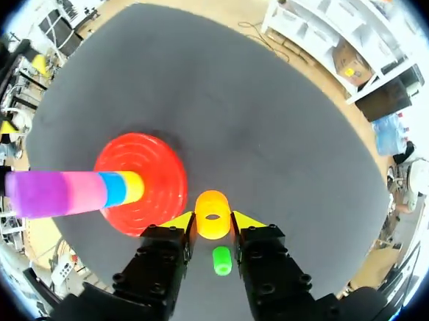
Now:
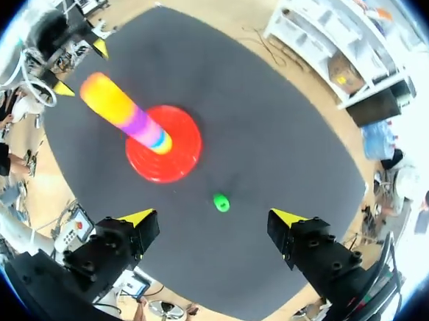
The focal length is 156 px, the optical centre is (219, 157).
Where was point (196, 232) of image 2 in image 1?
[193, 284]
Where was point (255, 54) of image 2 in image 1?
[256, 45]
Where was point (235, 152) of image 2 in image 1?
[237, 189]
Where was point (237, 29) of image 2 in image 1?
[232, 26]
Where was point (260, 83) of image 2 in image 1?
[267, 83]
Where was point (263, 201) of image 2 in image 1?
hidden
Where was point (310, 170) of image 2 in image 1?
[336, 196]
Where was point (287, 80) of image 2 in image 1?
[301, 76]
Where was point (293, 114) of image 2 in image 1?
[314, 123]
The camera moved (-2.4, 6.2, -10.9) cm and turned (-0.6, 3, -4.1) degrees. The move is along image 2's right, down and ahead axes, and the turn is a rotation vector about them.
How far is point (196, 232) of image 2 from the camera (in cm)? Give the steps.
In image 1: (193, 284)
Lens distortion: too large to triangulate
Estimated depth ≈ 32.6 cm
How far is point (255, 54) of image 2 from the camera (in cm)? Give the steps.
In image 1: (256, 45)
Lens distortion: too large to triangulate
Estimated depth ≈ 38.4 cm
